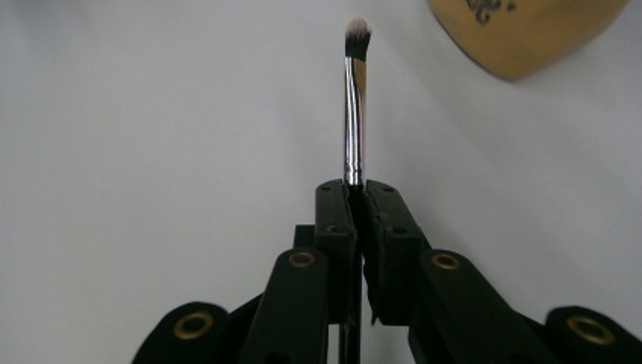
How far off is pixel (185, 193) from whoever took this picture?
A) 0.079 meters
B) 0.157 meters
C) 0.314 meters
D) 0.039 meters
B

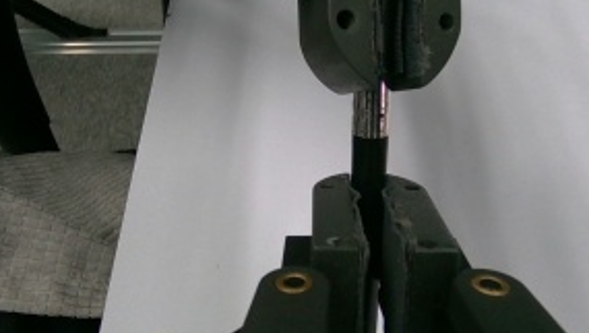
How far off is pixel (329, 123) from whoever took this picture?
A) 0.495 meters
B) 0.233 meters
B

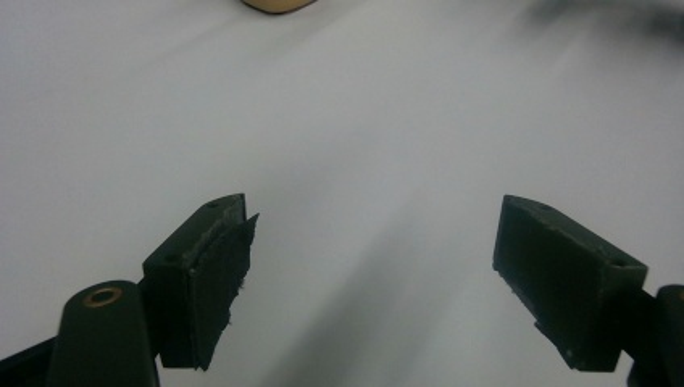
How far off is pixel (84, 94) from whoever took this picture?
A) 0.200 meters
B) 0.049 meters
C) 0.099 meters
A

